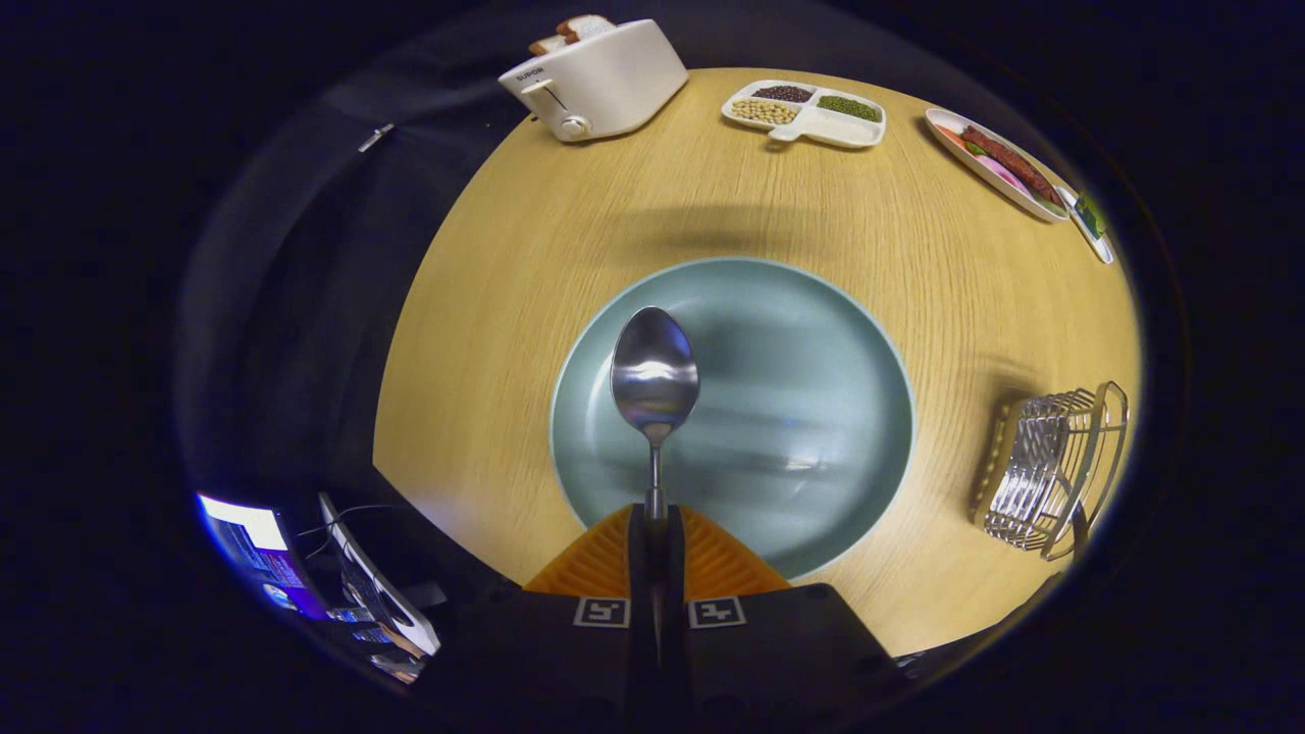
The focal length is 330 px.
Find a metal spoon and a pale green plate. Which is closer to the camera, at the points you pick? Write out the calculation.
Metal spoon: pixel (655, 368), depth ≈ 13.9 cm
Pale green plate: pixel (786, 457), depth ≈ 16.7 cm
Depths: 13.9 < 16.7
Closer: metal spoon
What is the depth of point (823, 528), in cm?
14.9
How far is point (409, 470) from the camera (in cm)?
28.3
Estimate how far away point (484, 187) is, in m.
0.355
